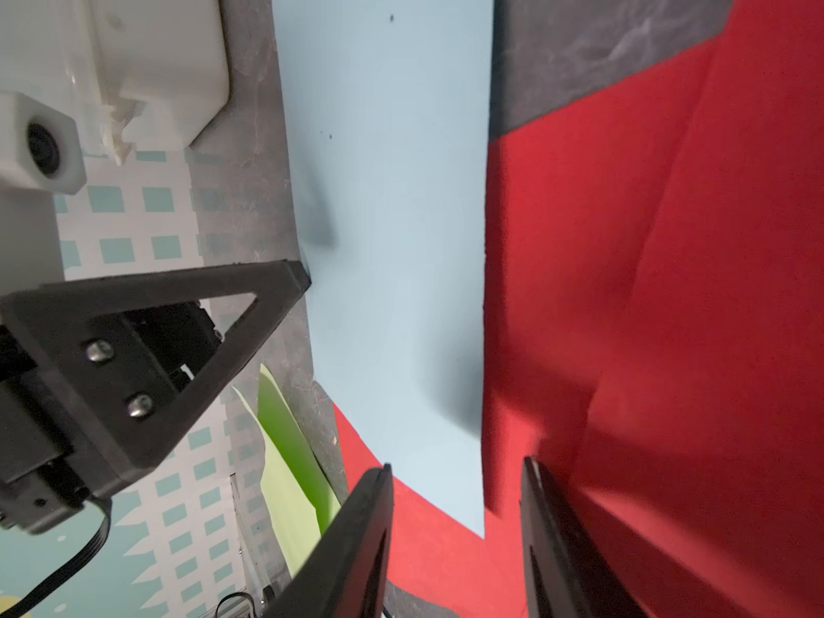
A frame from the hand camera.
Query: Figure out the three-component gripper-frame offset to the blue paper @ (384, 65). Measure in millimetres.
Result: Left by 22 mm / up by 100 mm / forward by 64 mm
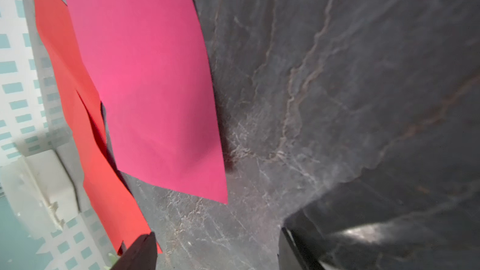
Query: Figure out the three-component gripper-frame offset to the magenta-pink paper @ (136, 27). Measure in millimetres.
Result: Left by 45 mm / up by 87 mm / forward by 67 mm
